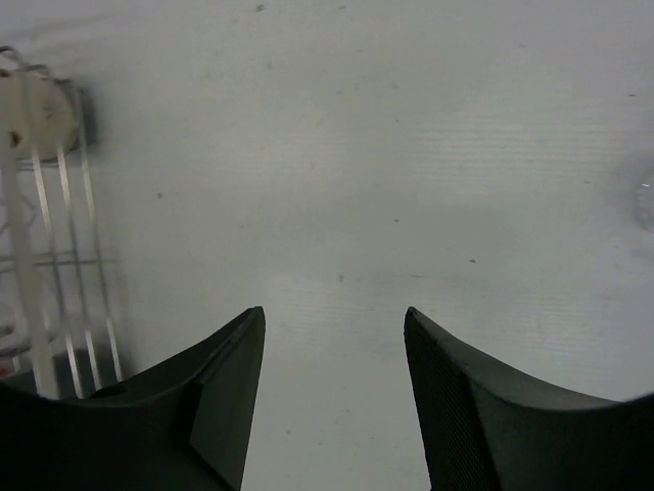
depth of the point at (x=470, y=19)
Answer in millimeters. 281 mm.
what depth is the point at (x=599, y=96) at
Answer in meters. 0.265 m.
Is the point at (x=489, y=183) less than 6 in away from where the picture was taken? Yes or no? No.
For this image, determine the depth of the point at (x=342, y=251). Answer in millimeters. 335 mm.
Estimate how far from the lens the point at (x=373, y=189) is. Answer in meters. 0.320 m.
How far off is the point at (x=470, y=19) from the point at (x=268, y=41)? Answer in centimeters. 15.8 cm.
